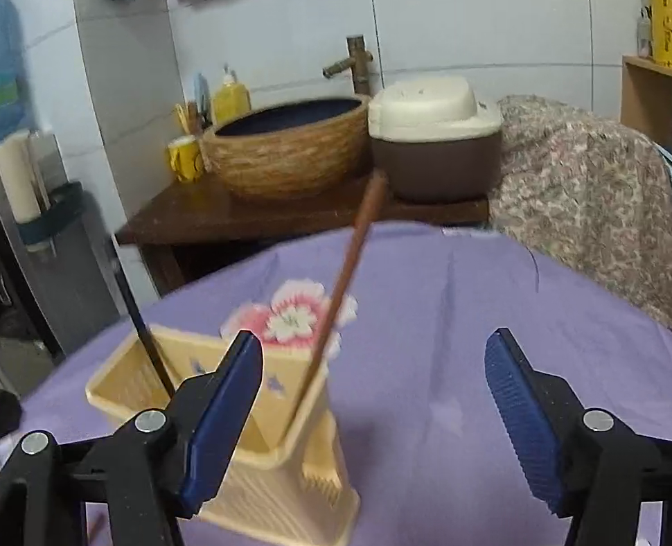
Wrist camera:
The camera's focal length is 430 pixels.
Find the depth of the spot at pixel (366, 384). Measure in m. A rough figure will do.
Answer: Approx. 0.40 metres
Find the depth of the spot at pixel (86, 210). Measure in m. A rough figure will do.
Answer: Approx. 0.93 metres
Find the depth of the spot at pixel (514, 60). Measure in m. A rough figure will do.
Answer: Approx. 0.95 metres
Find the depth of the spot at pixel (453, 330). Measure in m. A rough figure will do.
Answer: Approx. 0.44 metres
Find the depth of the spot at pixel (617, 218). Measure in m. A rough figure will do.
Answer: Approx. 0.66 metres
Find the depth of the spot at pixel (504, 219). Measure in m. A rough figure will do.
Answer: Approx. 0.71 metres
